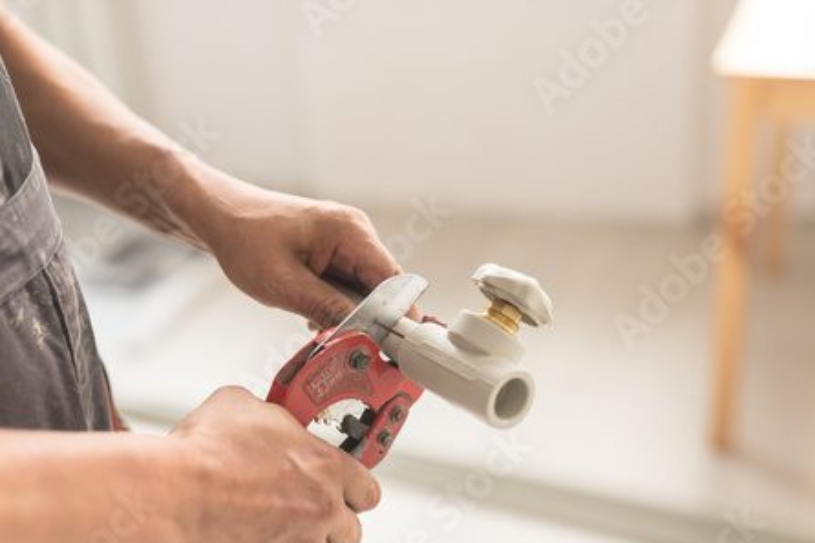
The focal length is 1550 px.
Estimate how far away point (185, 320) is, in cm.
362.6
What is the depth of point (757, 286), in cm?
349.1
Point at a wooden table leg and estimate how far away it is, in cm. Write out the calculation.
Position in the image: (733, 258)
Edges: (722, 448), (744, 79)
Apparent size = sqrt((744 - 722)^2 + (448 - 79)^2) = 370 px
Physical size ≈ 68.0 cm
Depth = focal length * physical size / apparent size = 1550 * 68.0 / 370 = 284.9 cm
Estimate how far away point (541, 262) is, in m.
3.44
